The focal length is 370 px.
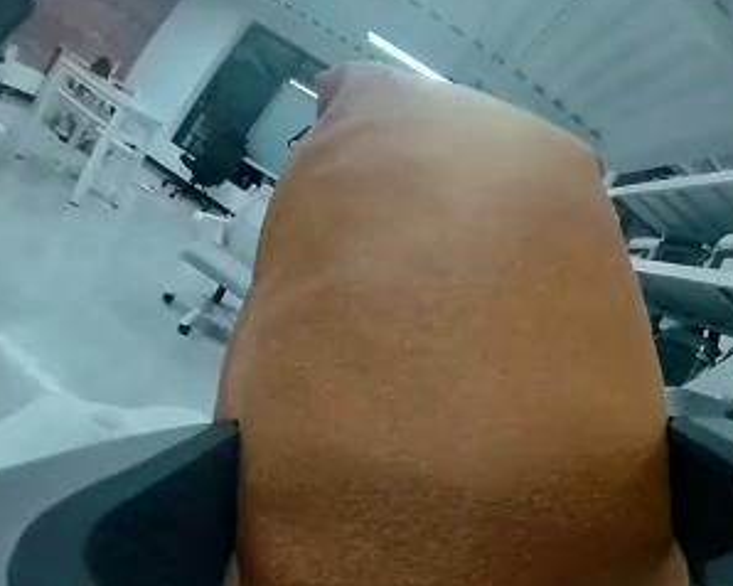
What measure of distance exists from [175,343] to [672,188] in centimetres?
244.6

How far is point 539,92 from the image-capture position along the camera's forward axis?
2.95 meters

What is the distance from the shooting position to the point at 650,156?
2.46 metres

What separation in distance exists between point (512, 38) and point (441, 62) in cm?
105.4

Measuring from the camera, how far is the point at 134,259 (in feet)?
7.50

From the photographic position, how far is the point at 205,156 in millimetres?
4342

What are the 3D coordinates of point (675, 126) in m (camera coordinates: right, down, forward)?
(2.350, -1.284, 2.070)

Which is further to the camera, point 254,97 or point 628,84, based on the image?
point 254,97

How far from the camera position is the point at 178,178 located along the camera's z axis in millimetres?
4750

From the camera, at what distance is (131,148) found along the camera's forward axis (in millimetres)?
2705

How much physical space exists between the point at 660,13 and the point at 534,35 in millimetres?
1078

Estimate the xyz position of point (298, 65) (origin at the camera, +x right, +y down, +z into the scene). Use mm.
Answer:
(-1059, -3110, 4712)

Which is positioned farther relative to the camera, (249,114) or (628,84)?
(249,114)

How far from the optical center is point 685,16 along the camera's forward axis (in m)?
1.07

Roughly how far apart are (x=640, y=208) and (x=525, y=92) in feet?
6.62

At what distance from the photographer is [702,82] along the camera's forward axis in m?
1.53

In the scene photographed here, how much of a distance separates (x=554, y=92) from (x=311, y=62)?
3.45 meters

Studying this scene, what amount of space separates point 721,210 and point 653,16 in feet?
4.32

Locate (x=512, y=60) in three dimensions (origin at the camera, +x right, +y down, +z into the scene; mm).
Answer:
(1226, -2080, 2745)

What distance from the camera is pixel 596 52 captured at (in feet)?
6.54
